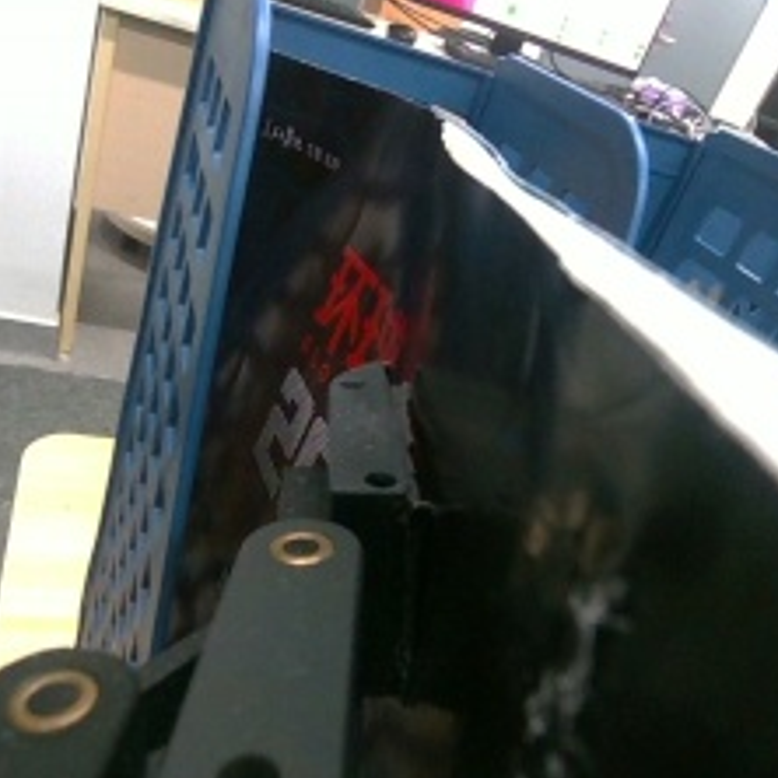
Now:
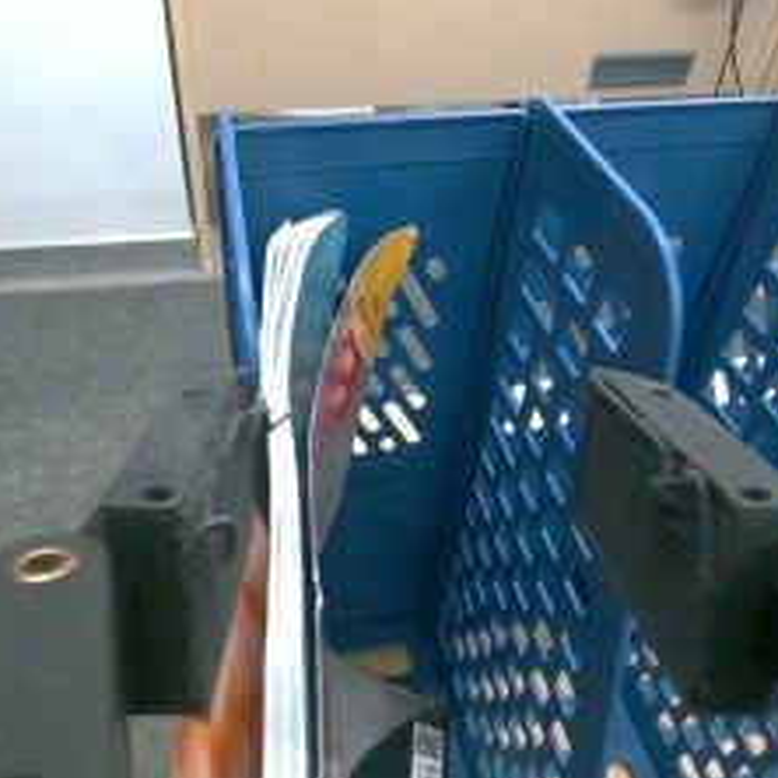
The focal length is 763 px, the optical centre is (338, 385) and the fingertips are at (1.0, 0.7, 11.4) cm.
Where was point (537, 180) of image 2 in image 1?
[497, 129]
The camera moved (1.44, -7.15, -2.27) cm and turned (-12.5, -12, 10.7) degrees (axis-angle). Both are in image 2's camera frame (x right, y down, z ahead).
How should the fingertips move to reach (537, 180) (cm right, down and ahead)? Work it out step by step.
Same point in image 1: (497, 129)
Lens distortion: small
Corrected for the turn = (497, 129) rotated by (12.5, 12, -10.7) degrees = (624, -148)
Shift in y = -148 - 180 = -328 px
Pixels from centre = -148 - 385 = -533 px
Depth = (focal length × move down - pixels from centre × move ahead) / shift = (763 × (-7.15) - (-533) × (-2.27)) / (-328) = (-5455.45 - 1209.91) / (-328) = -6665.36 / (-328) = 20.3 cm
Right of the camera = (x - centre x) × depth / focal length = (537 - 338) × 20.3 / 763 = 5.3 cm
Down from the camera = (y - centre y) × depth / focal length = (180 - 385) × 20.3 / 763 = -5.5 cm
Offset = (right, down, depth) - fingertips = (5.3, -5.5, 20.3) - (1.0, 0.7, 11.4) = (4.3, -6.2, 8.9) cm
Between the fingers? no
